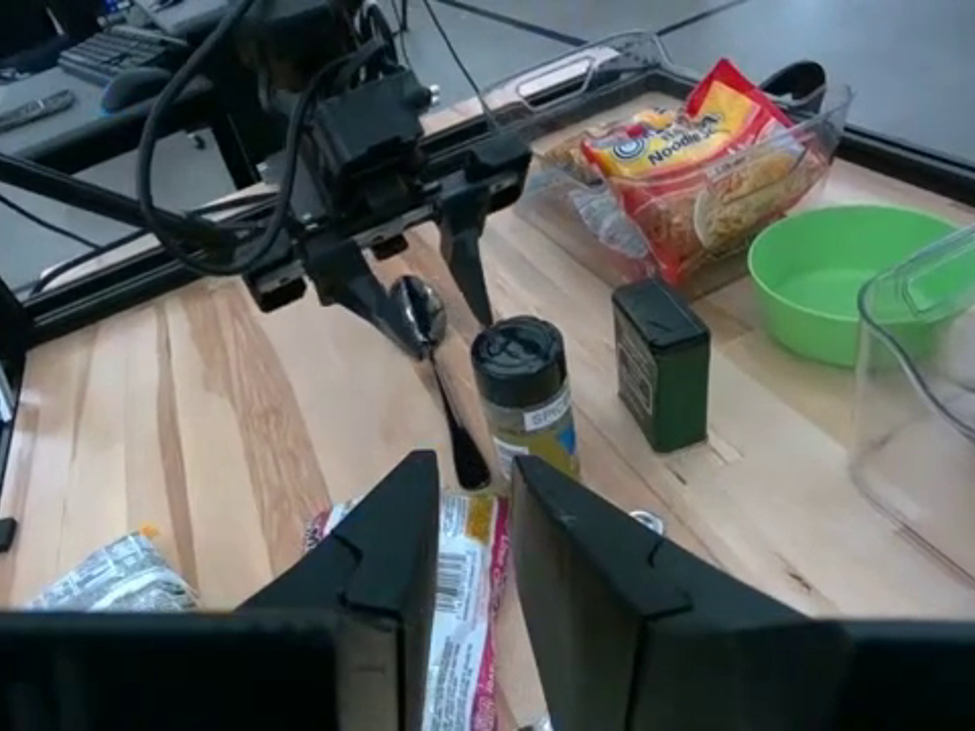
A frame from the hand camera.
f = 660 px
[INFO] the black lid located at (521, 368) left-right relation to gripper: Right.
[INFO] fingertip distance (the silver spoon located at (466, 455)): 11.9in.
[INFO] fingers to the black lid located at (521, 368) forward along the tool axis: 7.4in.
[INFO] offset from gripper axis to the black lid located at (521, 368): 1.5in right, 2.0in down.
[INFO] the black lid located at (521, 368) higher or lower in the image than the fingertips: Higher.
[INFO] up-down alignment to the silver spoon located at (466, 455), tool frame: 5.4in down.
